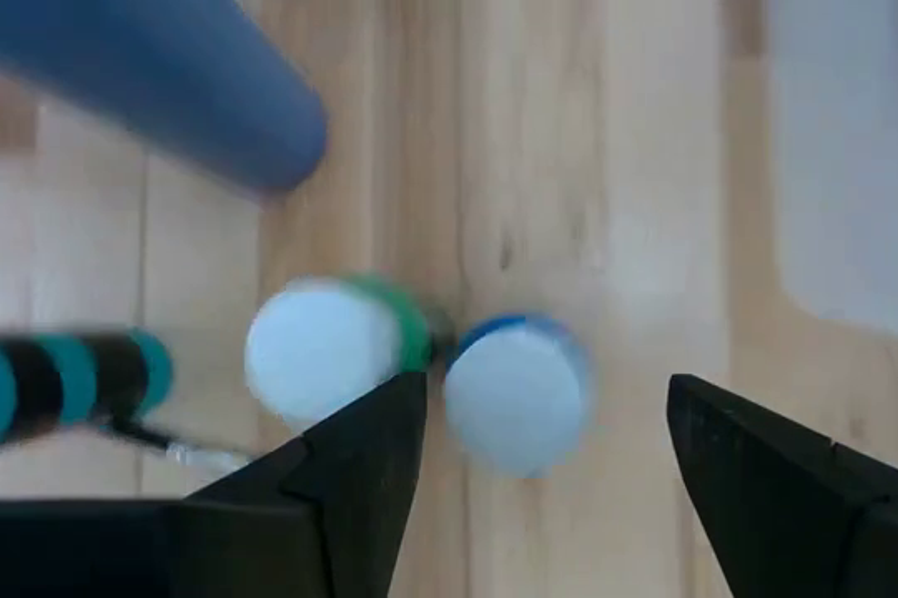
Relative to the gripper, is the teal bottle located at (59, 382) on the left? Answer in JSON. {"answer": true}
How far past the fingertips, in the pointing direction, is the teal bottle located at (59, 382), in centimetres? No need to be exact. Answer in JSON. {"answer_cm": 4}
